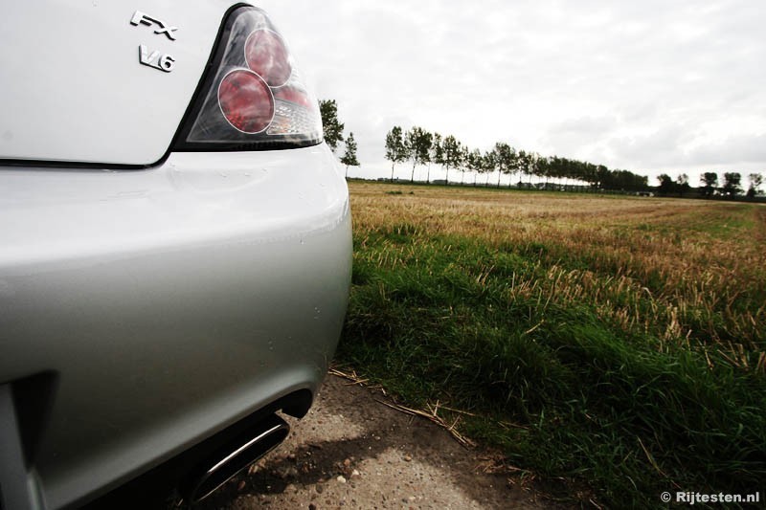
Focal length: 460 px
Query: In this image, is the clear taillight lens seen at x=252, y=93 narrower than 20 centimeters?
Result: No.
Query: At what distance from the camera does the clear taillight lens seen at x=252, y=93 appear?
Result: Somewhere near 112.6 centimeters.
